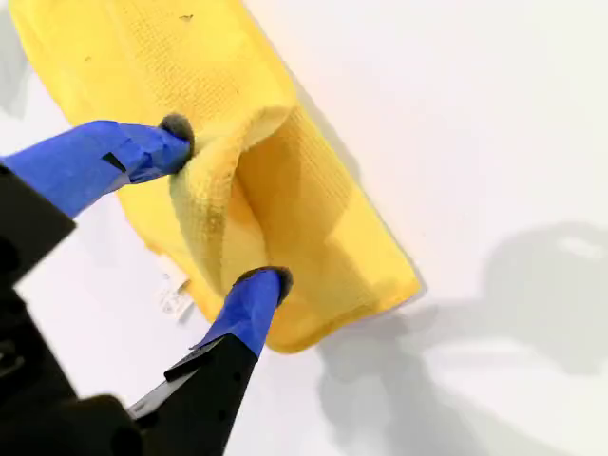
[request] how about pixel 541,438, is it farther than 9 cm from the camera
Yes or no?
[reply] yes
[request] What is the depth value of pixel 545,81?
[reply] 14.7 cm
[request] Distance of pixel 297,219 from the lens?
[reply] 18.6 cm
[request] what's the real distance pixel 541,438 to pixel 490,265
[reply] 7.6 cm
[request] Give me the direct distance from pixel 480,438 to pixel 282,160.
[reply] 14.7 cm
